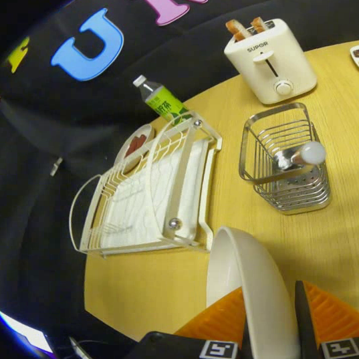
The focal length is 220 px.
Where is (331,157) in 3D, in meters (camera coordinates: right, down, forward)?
(0.194, -0.038, 0.235)

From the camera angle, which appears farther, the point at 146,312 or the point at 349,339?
the point at 146,312

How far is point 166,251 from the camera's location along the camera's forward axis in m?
0.382

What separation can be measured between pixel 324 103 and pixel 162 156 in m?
0.398

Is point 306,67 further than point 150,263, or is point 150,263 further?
point 150,263

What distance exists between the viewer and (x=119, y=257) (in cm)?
50.0

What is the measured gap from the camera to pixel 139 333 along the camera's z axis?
1.098 ft

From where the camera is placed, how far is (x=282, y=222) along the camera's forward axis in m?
0.243

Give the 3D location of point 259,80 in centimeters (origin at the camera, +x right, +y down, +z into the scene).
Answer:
(12.0, -20.9, 34.0)

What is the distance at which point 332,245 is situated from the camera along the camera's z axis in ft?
0.591

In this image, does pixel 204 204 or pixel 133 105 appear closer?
pixel 204 204

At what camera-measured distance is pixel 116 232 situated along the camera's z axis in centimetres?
53.4

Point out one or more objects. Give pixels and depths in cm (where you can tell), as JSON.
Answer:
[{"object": "green-labelled bottle", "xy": [160, 99], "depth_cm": 50.1}, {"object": "wire basket", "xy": [284, 156]}, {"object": "white plate", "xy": [253, 283]}, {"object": "white dish rack", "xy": [150, 193]}, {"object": "white toaster", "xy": [269, 62], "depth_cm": 30.0}]

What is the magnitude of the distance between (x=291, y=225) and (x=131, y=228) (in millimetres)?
357

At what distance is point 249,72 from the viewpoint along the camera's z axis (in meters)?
0.332

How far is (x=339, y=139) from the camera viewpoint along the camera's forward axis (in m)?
0.239

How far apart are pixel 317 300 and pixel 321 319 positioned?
20 mm

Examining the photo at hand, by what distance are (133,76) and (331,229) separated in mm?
807
